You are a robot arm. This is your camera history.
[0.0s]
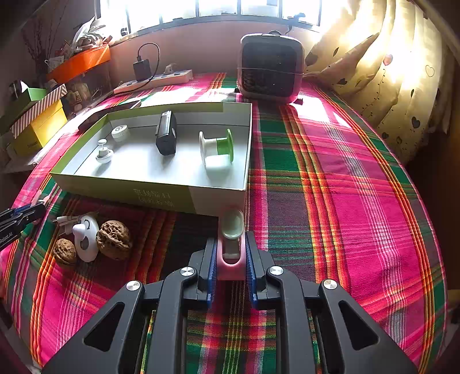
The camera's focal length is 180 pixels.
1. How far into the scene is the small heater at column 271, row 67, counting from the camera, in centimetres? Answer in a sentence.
In this image, the depth of the small heater at column 271, row 67 is roughly 23.9 centimetres.
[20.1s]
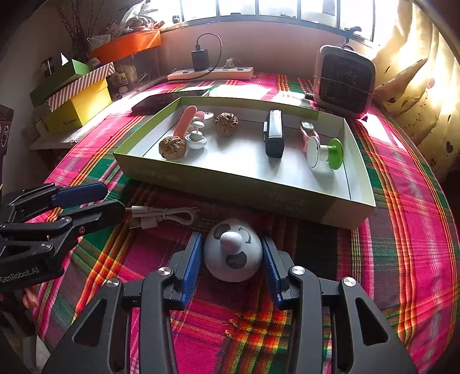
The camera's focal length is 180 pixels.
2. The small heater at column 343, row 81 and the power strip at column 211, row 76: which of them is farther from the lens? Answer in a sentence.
Of the small heater at column 343, row 81 and the power strip at column 211, row 76, the more remote from the camera is the power strip.
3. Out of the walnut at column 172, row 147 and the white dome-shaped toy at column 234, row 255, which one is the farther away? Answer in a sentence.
For the walnut at column 172, row 147 versus the white dome-shaped toy at column 234, row 255, the deeper object is the walnut.
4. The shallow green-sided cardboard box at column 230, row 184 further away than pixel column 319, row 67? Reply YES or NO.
NO.
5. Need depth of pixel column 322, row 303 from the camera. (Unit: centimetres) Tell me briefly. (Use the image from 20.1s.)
Pixel column 322, row 303 sits 6.3 centimetres from the camera.
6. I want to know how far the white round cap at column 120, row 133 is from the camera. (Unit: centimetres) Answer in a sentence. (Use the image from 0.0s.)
Along the camera's viewing axis, the white round cap at column 120, row 133 is 20.9 centimetres out.
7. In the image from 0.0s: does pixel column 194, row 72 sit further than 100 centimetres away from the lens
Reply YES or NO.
NO.
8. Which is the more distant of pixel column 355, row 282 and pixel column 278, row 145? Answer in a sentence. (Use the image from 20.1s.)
Between pixel column 278, row 145 and pixel column 355, row 282, the one that lies farther from the camera is pixel column 278, row 145.
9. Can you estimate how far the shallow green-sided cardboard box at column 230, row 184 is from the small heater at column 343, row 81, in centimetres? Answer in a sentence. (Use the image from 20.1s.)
A straight line from the small heater at column 343, row 81 to the shallow green-sided cardboard box at column 230, row 184 would be 28.8 centimetres long.
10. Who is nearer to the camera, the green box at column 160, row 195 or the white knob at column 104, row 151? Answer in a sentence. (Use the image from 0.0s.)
Of the green box at column 160, row 195 and the white knob at column 104, row 151, the shallower in depth is the green box.
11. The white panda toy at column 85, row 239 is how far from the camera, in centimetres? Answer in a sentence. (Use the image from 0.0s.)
The white panda toy at column 85, row 239 appears at a camera distance of 10.6 centimetres.
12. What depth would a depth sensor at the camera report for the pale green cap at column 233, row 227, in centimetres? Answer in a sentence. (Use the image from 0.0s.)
The pale green cap at column 233, row 227 is at a depth of 11.6 centimetres.
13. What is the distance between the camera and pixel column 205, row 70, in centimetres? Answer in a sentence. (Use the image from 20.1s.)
In camera coordinates, pixel column 205, row 70 has a depth of 43.1 centimetres.
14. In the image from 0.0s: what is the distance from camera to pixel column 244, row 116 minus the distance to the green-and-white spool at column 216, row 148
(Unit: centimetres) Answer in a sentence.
Seen from the camera, pixel column 244, row 116 lies further off than the green-and-white spool at column 216, row 148 by about 4.9 centimetres.
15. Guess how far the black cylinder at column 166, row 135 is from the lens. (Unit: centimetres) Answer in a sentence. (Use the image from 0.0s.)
The black cylinder at column 166, row 135 sits 17.4 centimetres from the camera.
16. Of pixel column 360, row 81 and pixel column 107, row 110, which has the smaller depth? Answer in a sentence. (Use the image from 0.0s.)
For pixel column 360, row 81 versus pixel column 107, row 110, closer to the camera is pixel column 107, row 110.
